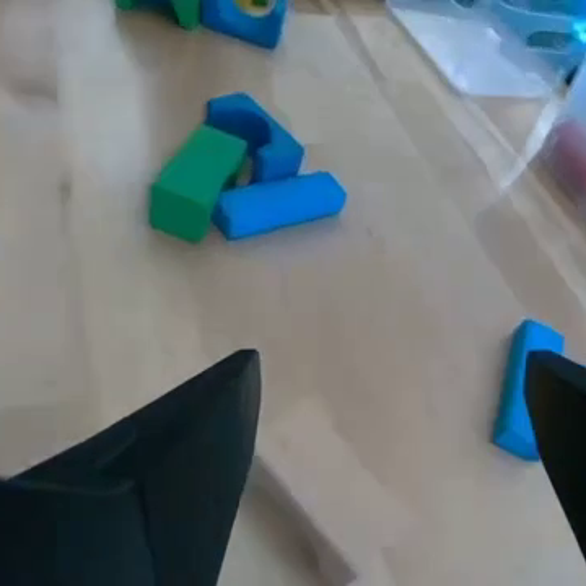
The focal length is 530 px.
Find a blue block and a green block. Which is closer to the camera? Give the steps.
Blue block: at (236, 114), depth: about 31.4 cm
Green block: at (201, 170), depth: about 27.4 cm
Comparison: 27.4 < 31.4
Closer: green block
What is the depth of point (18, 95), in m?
0.31
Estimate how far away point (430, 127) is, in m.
0.42
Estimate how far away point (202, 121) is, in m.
0.35
